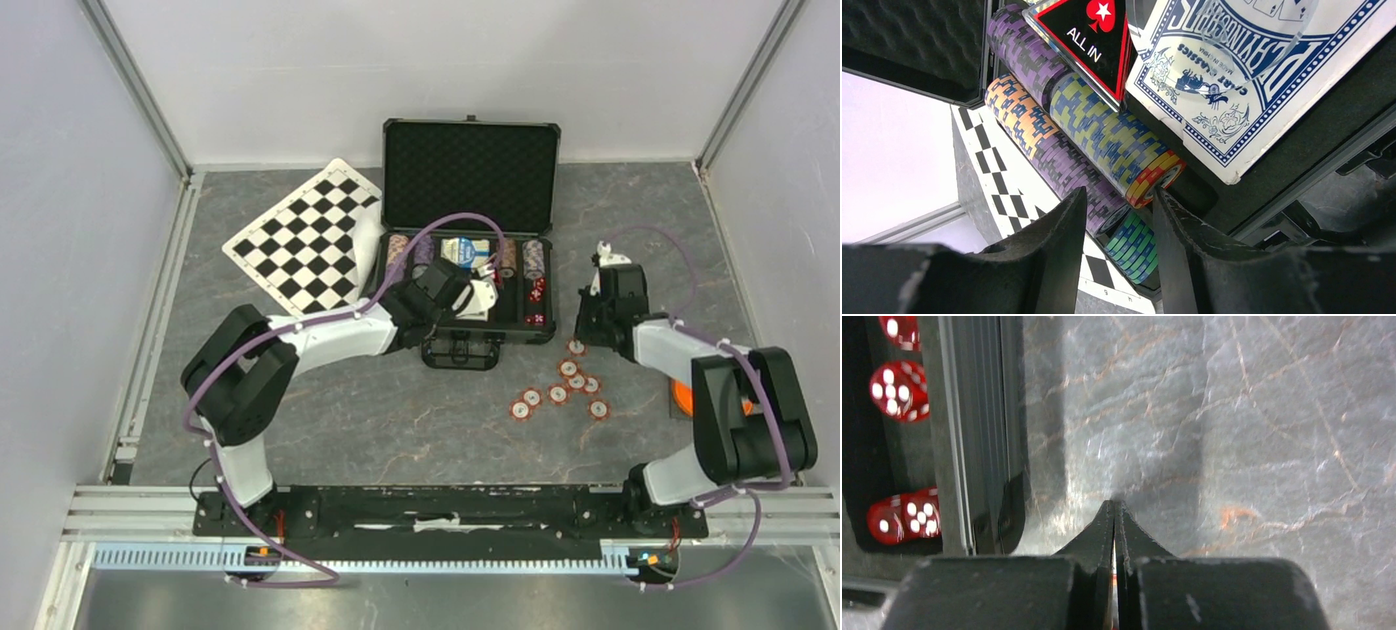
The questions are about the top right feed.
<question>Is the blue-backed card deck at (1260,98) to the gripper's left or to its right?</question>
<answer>Right</answer>
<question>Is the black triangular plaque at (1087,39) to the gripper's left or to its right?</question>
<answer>Left</answer>
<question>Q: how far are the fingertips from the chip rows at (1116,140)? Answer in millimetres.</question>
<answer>29 millimetres</answer>
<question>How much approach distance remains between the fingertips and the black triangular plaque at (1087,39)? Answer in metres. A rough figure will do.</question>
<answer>0.04 metres</answer>
